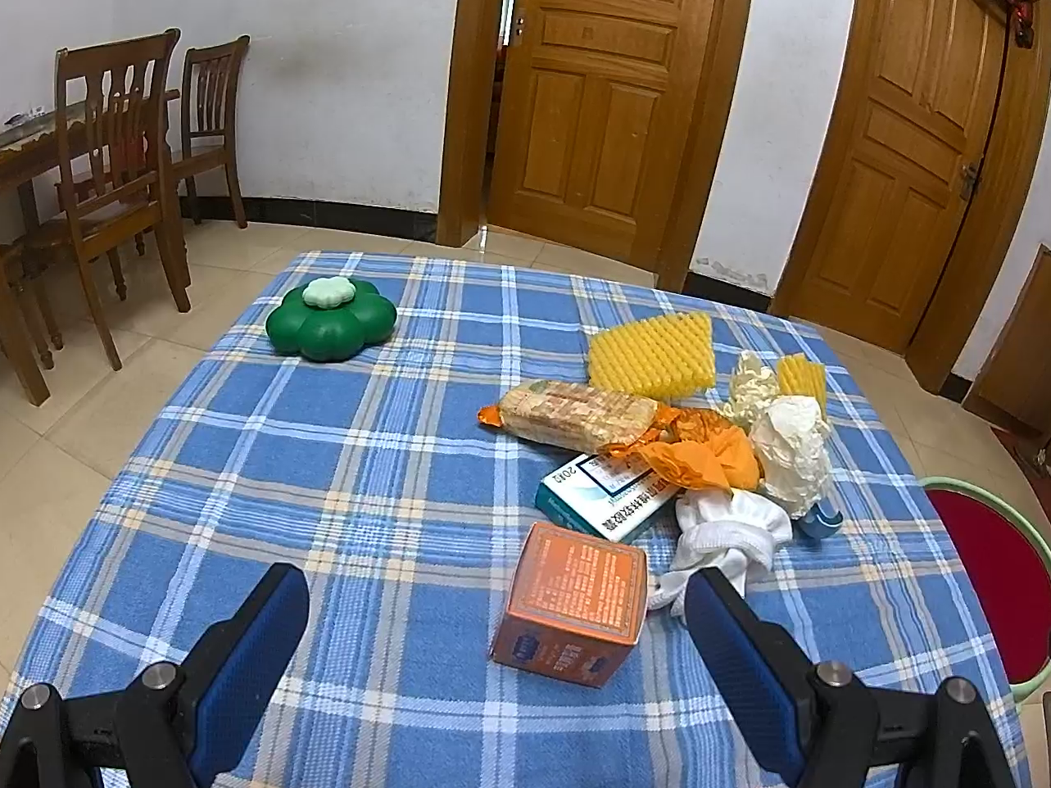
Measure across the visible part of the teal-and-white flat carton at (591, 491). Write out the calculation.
Physical size: about 5.8 cm
Endpoints: (546, 476), (656, 513)
Size in the image = sqrt((656 - 546)^2 + (513 - 476)^2) = 116 px
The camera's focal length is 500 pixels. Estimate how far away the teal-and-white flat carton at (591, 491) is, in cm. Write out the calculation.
Depth = focal length * physical size / size in the image = 500 * 5.8 / 116 = 25.0 cm
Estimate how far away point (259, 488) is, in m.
0.246
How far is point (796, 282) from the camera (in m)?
1.609
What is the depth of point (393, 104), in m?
1.602
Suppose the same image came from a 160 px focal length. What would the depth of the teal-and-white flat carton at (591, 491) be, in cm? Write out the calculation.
Depth = focal length * physical size / size in the image = 160 * 5.8 / 116 = 8.0 cm
